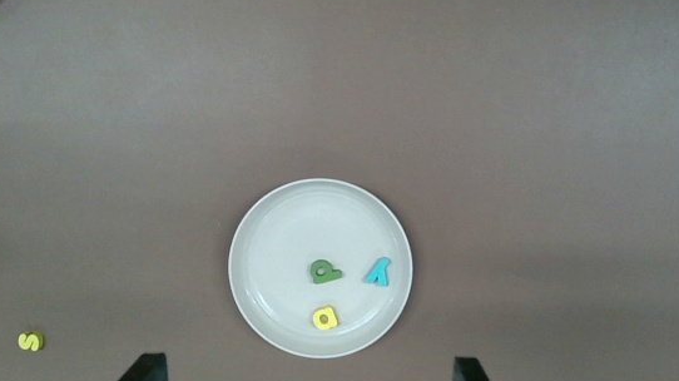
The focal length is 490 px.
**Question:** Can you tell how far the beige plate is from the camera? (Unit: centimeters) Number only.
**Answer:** 53.9

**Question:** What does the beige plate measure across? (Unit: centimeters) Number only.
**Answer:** 19.9

